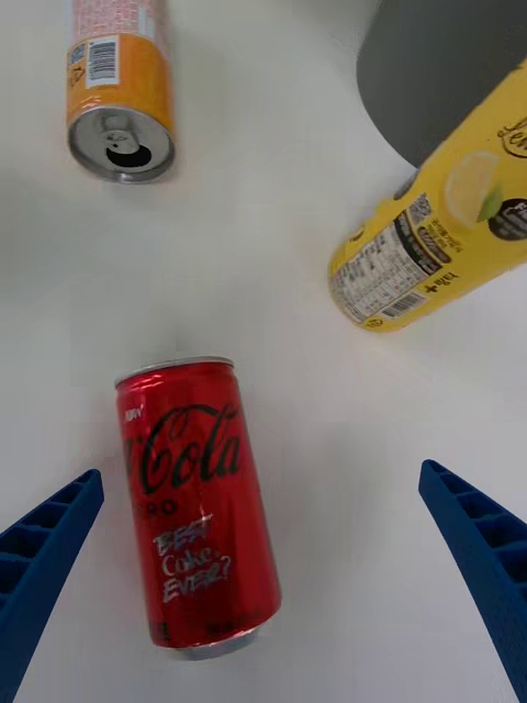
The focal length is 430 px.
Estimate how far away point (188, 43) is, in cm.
28.5
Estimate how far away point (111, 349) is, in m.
0.212
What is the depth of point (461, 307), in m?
0.296
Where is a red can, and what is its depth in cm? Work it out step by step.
Pixel: (205, 553)
Edge pixels: (178, 361), (221, 653)
Apparent size = sqrt((221 - 178)**2 + (653 - 361)**2) = 295 px
True size ~ 10.3 cm
Distance from the camera = focal length * true size / apparent size = 430 * 10.3 / 295 = 15.0 cm
